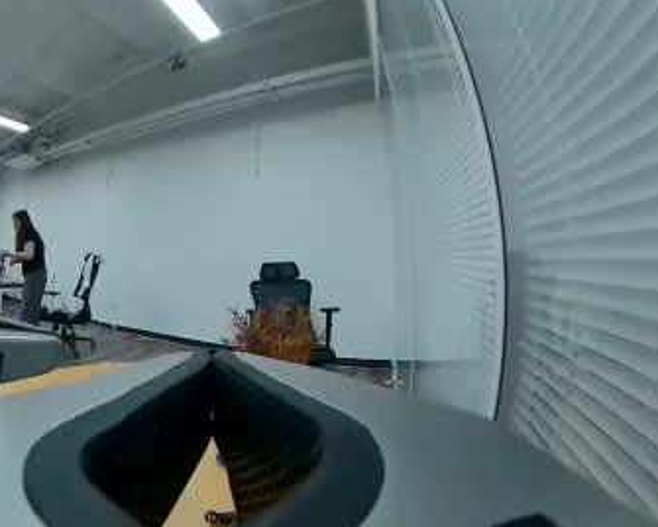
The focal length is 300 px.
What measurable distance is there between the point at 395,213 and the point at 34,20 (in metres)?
3.958

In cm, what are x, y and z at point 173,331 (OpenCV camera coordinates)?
(-174.3, 85.8, 313.5)

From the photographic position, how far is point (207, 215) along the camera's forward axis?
3.000 metres

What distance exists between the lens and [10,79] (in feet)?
6.022

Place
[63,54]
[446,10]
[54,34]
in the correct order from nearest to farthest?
[446,10] → [54,34] → [63,54]

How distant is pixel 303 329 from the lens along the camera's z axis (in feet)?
2.352

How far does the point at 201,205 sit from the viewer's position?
3008 millimetres

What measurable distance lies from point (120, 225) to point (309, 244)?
99.02 inches

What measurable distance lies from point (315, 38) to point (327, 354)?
277.1cm

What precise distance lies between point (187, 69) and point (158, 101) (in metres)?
0.707

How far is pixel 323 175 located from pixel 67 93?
3.710 metres

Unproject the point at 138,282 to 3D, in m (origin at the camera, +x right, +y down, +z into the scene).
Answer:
(-2.311, 0.309, 3.170)

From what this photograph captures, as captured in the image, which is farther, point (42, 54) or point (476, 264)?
point (42, 54)

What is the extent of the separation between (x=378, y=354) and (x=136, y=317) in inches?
111.39

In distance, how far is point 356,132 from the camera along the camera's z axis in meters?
2.762

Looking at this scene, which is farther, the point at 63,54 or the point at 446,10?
the point at 63,54

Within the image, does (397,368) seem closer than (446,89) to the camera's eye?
No

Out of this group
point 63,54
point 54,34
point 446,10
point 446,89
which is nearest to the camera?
point 446,10

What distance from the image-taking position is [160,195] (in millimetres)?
3074

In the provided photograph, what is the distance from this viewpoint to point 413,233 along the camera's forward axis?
5.047 feet

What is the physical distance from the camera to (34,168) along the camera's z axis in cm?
344.4

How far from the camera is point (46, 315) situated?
2075 mm

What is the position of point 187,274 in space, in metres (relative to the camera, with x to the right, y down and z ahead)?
(-1.551, 0.159, 3.067)
